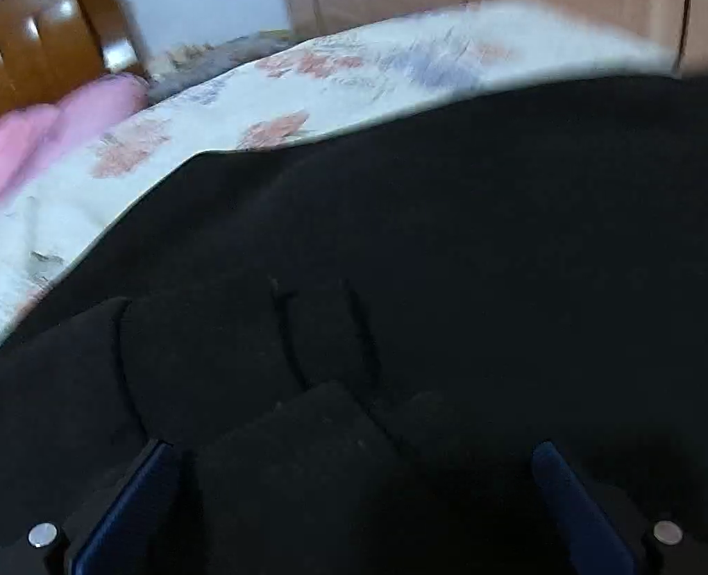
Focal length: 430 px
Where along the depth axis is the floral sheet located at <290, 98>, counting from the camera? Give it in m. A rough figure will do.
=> 0.31 metres
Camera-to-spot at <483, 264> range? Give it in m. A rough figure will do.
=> 0.15 metres
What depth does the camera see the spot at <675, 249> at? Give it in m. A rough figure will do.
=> 0.14 metres
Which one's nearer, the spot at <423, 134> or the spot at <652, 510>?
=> the spot at <652, 510>
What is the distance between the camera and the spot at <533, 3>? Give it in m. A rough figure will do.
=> 0.45 metres
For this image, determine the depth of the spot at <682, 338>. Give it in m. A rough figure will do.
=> 0.12 metres
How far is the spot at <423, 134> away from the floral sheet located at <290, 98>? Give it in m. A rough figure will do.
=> 0.17 metres
